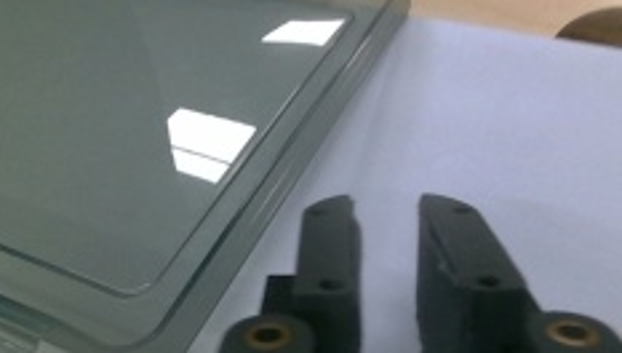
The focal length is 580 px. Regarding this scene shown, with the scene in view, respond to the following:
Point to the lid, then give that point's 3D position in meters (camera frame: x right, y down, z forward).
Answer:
(76, 100), at (-0.069, -0.022, 0.174)

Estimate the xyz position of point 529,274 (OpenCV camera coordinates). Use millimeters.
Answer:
(47, 21, 121)

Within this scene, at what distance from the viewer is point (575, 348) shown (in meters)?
0.063

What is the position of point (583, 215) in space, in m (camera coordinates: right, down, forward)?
(0.061, 0.009, 0.127)

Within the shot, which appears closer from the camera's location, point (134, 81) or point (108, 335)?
point (108, 335)

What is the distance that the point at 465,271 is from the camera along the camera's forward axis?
7.3cm

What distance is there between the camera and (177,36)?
0.185 meters

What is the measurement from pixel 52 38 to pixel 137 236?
0.103 metres

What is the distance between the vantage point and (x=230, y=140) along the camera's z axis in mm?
149

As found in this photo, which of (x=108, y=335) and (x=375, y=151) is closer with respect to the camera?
(x=108, y=335)

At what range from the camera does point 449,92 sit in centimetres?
15.5

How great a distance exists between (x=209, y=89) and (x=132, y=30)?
43 mm

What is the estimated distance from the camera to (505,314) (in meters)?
0.070

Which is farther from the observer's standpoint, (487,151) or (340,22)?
(340,22)

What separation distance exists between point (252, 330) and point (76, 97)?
5.08 inches

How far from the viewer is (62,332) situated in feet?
0.343

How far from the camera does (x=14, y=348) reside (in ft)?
0.385

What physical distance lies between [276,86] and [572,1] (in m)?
0.111
